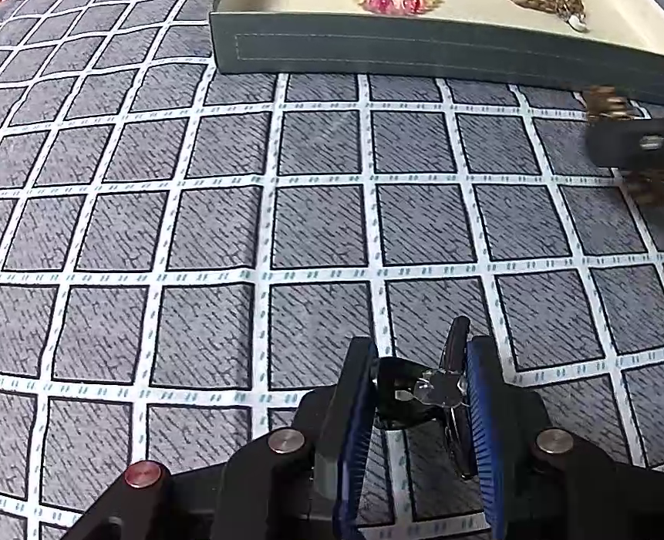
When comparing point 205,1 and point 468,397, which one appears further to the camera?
point 205,1

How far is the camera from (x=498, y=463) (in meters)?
0.07

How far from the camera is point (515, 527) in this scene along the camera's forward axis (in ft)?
0.21

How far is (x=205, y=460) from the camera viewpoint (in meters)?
0.13

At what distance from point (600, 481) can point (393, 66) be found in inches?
8.01

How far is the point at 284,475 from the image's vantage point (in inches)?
3.08

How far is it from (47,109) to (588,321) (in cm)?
27.3

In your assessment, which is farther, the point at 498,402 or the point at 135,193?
the point at 135,193

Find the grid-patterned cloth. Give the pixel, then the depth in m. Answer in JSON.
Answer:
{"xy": [109, 241], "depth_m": 0.171}

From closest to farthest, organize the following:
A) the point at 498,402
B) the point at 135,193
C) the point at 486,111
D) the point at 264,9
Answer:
the point at 498,402
the point at 135,193
the point at 486,111
the point at 264,9

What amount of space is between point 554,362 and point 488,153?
9.7 centimetres

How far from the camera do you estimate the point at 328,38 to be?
0.20m

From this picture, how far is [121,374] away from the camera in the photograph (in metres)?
0.14

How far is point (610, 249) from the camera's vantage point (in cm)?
16.9

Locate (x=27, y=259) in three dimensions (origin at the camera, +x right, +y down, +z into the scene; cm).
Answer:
(-12.6, -0.1, 16.7)

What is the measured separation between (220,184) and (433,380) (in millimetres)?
114

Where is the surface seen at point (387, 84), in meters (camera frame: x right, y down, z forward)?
(0.025, -0.089, 0.215)

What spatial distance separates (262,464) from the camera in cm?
7.8
